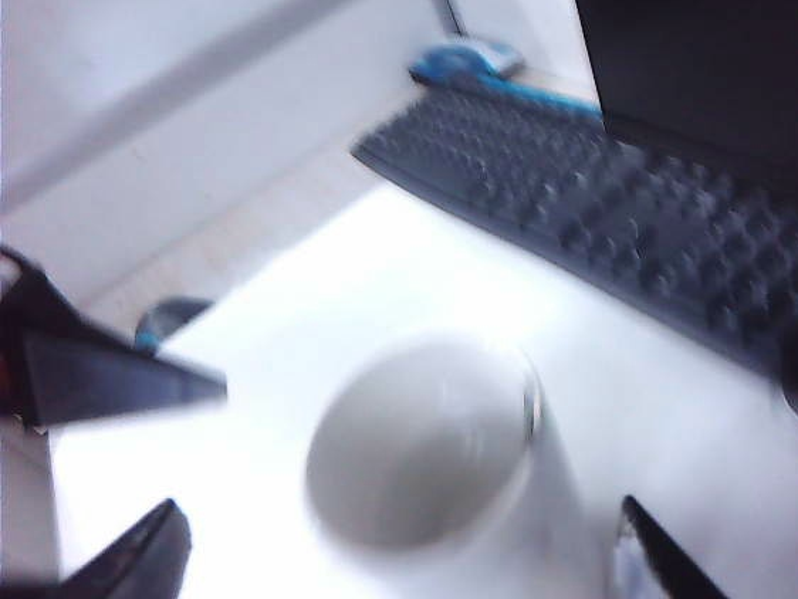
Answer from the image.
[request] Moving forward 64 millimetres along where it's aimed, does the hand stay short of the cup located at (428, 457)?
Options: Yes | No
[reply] Yes
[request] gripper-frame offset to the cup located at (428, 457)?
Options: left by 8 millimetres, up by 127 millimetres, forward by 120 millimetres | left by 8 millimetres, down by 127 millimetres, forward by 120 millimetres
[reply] left by 8 millimetres, down by 127 millimetres, forward by 120 millimetres
